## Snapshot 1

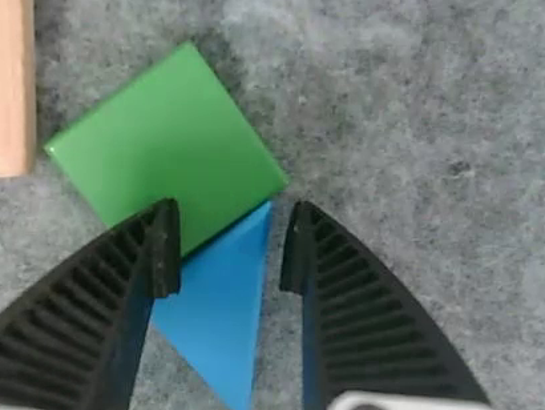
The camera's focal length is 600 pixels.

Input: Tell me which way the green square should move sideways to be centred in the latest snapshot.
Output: right
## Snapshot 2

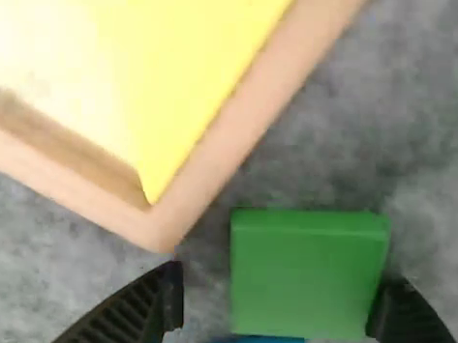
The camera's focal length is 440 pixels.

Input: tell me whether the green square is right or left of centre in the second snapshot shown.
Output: right
